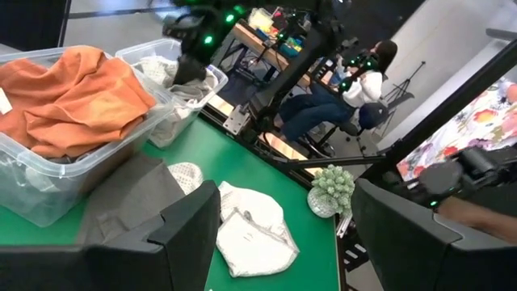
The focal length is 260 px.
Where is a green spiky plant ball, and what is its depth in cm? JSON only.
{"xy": [333, 182], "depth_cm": 82.1}
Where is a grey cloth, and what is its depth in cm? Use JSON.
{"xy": [140, 189], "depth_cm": 48.7}
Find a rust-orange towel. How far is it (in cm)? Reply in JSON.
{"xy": [81, 102], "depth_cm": 36.8}
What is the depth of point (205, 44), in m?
0.51
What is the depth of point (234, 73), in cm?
281.3
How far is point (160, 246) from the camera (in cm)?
5.7
